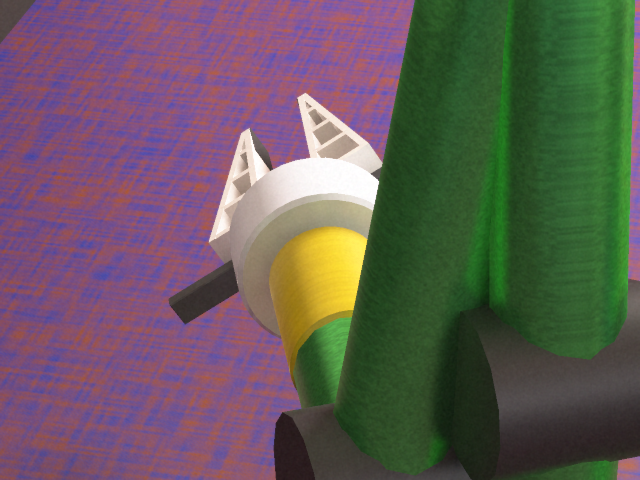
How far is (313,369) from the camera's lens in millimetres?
755

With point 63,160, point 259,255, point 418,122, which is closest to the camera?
point 418,122

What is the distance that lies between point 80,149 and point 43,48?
0.430ft

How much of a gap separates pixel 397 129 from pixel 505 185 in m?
0.037

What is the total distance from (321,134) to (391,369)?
0.246 meters

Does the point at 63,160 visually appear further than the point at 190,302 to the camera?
Yes

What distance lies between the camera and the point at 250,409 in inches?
38.47

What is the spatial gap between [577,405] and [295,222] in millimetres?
200

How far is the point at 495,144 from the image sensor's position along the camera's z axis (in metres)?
0.641

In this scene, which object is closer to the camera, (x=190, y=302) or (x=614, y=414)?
(x=614, y=414)

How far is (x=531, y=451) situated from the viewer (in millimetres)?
656

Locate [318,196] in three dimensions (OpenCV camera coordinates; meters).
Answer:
(-0.001, -0.016, 0.824)

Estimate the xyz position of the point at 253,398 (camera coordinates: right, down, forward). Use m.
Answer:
(-0.030, 0.071, 0.985)

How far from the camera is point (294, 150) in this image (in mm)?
1188

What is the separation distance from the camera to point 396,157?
25.67 inches

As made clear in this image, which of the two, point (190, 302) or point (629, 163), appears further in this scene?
point (190, 302)

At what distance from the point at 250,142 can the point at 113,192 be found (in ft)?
0.741

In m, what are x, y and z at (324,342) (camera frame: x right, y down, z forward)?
(0.002, 0.035, 0.761)

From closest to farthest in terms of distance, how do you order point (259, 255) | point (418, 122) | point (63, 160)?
point (418, 122)
point (259, 255)
point (63, 160)

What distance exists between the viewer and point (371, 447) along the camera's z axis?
690mm

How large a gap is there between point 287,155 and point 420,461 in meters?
0.508

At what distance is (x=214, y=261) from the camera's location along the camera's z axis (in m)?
1.088

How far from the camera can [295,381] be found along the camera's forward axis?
77.1 centimetres
